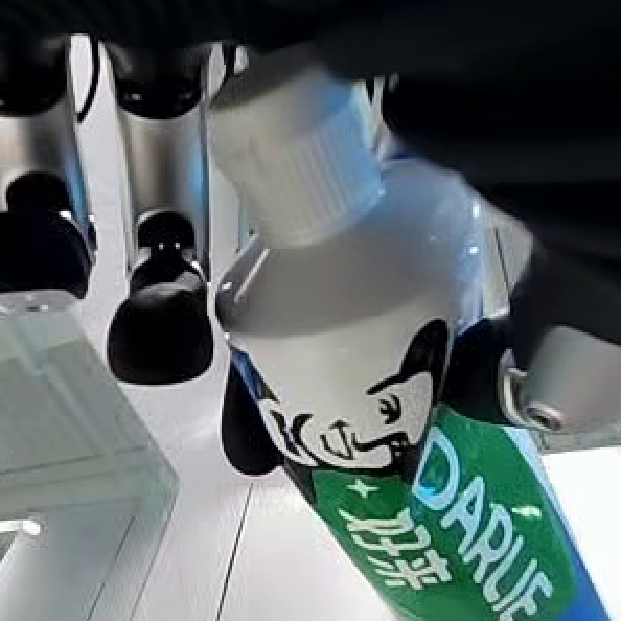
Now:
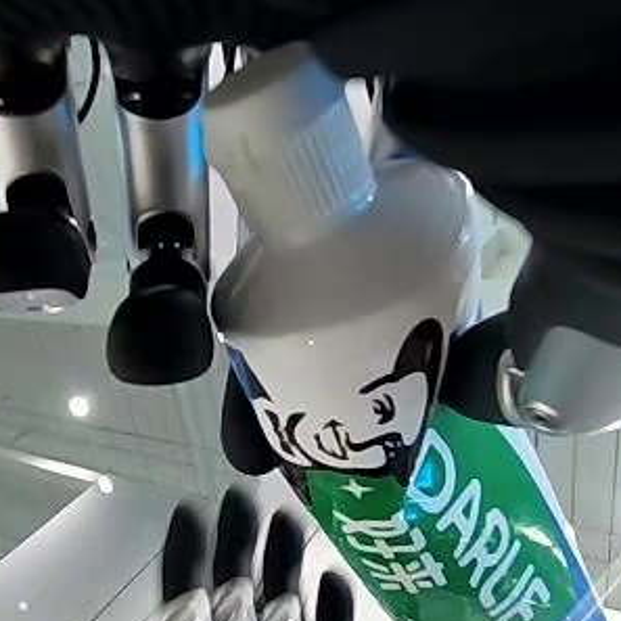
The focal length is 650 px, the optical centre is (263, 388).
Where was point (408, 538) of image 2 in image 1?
moved
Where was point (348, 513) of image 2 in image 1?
on the gripper
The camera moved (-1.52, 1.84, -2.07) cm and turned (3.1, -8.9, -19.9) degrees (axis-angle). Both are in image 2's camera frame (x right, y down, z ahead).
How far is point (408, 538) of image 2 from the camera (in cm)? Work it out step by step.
Match in image 1: it moved, so can't triangulate
Estimated depth ≈ 15.7 cm
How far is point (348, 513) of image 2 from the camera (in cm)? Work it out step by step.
Match in image 1: it moves with the camera, so can't triangulate
Estimated depth ≈ 15.0 cm
